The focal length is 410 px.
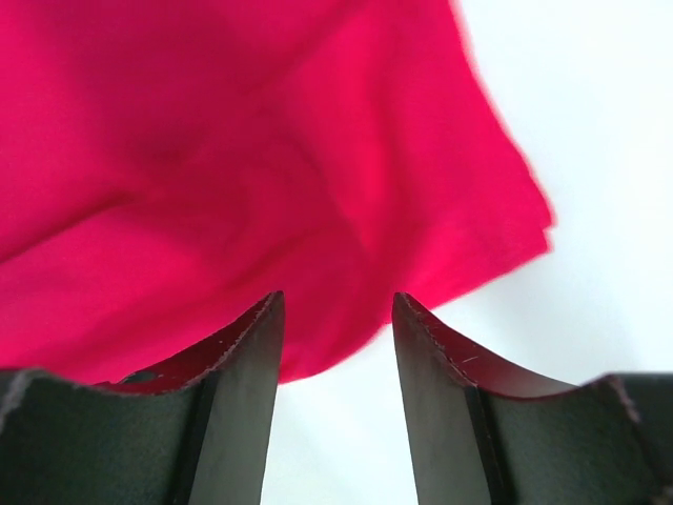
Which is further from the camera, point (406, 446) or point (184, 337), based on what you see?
point (406, 446)

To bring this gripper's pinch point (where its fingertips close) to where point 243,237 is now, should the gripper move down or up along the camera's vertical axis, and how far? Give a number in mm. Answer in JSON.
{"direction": "up", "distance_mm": 25}

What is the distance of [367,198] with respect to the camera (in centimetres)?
17.7

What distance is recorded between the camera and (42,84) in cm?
14.8

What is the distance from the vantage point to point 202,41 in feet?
0.49

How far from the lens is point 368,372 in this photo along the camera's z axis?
0.22m

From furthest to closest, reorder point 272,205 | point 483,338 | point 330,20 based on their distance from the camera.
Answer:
point 483,338 → point 272,205 → point 330,20

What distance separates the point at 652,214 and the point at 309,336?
176 millimetres

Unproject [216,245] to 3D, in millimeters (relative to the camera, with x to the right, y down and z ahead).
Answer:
(-53, -5, 178)

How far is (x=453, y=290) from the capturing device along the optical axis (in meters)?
0.20

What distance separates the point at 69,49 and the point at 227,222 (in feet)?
0.27

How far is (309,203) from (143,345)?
9.9 cm

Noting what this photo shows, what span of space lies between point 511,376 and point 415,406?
0.121 ft

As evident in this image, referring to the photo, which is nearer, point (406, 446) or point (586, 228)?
point (586, 228)

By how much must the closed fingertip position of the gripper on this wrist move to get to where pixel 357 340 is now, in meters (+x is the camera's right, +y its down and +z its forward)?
(0.010, 0.025, 0.054)

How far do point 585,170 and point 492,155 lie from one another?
0.152 feet

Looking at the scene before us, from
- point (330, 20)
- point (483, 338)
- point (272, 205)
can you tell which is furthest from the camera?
point (483, 338)

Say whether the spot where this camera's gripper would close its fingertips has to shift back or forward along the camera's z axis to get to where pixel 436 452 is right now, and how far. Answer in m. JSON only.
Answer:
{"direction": "back", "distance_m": 0.066}

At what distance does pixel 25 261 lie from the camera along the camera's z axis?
6.63 inches

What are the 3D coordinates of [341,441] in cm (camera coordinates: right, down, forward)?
(0.2, 10.4, 23.0)

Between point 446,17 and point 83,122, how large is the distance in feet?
0.47

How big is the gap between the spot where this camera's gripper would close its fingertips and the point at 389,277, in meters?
0.05

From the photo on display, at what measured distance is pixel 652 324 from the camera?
0.22 metres

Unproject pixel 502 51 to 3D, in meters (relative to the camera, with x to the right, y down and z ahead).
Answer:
(0.066, -0.083, 0.164)

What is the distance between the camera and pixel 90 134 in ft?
0.51

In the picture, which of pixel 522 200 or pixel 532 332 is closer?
pixel 522 200

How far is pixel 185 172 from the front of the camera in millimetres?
166
